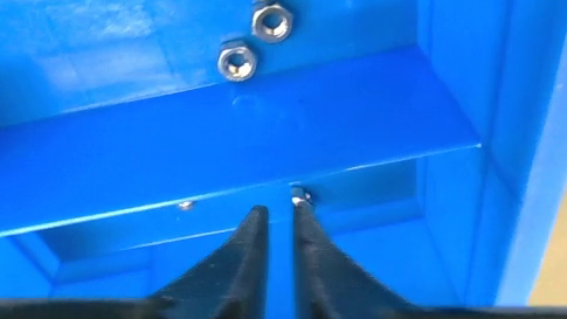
For the tiny silver nut at <274, 34>, the width is 13 millimetres.
Judging by eye, the tiny silver nut at <274, 34> is 157 millimetres from the camera.
